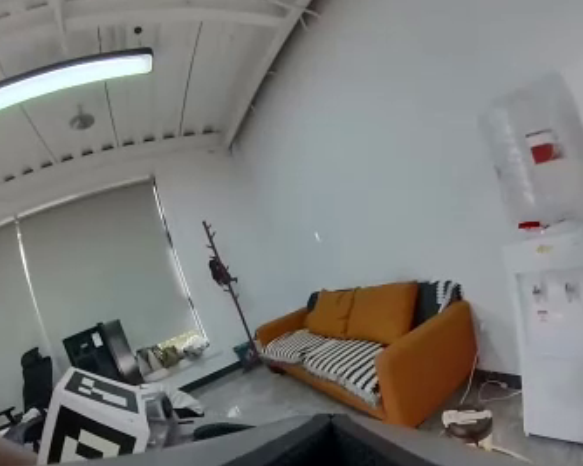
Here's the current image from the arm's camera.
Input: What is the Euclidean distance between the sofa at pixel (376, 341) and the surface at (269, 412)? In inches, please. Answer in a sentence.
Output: The direct distance between the sofa at pixel (376, 341) and the surface at (269, 412) works out to 41.5 inches.
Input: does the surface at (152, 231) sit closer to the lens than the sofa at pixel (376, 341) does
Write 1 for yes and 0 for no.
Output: 0
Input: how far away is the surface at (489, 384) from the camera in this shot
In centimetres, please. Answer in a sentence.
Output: The distance between the lens and the surface at (489, 384) is 105.3 centimetres.
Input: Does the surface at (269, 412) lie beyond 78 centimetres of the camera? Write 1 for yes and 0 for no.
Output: 1
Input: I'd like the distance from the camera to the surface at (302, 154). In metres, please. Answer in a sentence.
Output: Relative to the camera, the surface at (302, 154) sits at a depth of 2.263 metres.
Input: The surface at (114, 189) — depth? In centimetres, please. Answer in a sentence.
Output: The surface at (114, 189) is at a depth of 304.8 centimetres.
